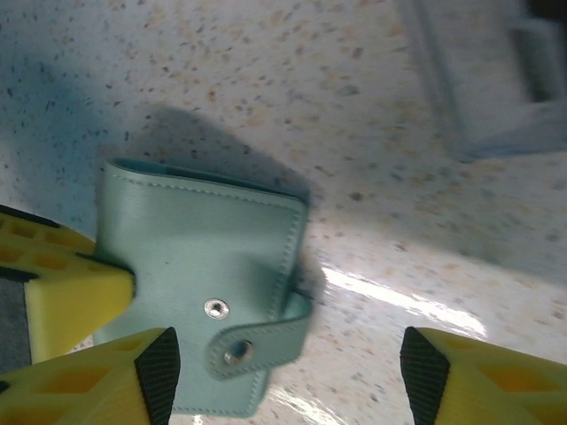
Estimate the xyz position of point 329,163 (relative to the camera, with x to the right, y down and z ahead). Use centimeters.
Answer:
(1.6, -1.9, 12.7)

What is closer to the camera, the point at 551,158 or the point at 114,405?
the point at 114,405

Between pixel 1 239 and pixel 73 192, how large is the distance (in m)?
0.062

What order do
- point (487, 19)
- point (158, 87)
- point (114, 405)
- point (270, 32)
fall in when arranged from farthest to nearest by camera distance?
point (158, 87)
point (270, 32)
point (487, 19)
point (114, 405)

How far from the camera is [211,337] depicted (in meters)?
0.145

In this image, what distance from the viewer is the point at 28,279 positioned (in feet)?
0.338

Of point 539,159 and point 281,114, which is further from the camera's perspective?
point 281,114

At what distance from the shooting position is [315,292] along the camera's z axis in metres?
0.142

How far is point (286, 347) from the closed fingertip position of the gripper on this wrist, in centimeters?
4.0

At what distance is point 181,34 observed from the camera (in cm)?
13.3

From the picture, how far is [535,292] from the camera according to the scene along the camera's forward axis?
11.5 cm

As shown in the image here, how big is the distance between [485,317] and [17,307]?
15.2 centimetres

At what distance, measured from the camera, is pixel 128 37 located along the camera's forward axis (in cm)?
14.1

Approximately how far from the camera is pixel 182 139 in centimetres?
14.5

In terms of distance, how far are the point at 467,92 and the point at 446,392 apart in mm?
86

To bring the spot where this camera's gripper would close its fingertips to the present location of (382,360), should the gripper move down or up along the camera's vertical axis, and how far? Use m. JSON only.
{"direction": "down", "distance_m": 0.024}

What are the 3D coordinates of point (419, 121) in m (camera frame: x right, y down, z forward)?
(0.044, -0.031, 0.113)

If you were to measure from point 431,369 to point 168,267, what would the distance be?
9.9 cm

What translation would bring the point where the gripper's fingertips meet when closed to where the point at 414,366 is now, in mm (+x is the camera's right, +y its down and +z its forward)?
(31, 3, -8)

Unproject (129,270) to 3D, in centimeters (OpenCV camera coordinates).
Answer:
(-6.1, 2.1, 13.6)

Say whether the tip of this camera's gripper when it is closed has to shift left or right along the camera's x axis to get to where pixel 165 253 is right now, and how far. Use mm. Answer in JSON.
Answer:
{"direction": "left", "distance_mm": 47}

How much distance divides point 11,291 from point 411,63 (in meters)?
0.139

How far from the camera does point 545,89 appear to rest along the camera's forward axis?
0.100 m

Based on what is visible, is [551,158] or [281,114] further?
[281,114]

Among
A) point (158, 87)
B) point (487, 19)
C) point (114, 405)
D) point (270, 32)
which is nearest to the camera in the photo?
point (114, 405)

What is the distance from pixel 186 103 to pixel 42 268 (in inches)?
3.12

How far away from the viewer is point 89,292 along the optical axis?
12.0 cm
